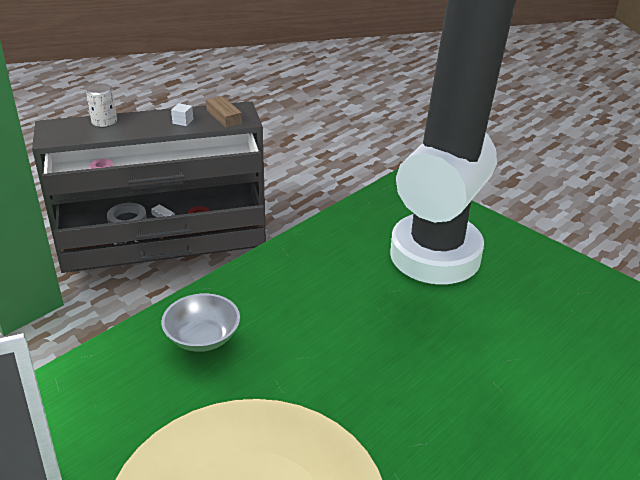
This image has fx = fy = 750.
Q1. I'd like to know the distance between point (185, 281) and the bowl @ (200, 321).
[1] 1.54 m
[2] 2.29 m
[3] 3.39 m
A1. [1] 1.54 m

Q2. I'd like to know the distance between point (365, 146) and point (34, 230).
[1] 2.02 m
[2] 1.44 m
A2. [2] 1.44 m

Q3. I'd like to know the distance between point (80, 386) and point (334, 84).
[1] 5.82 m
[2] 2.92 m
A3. [2] 2.92 m

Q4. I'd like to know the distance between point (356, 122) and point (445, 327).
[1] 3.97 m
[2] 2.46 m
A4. [2] 2.46 m

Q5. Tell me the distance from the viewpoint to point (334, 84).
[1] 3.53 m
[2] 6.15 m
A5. [1] 3.53 m

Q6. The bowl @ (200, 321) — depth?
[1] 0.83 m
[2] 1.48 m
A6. [1] 0.83 m

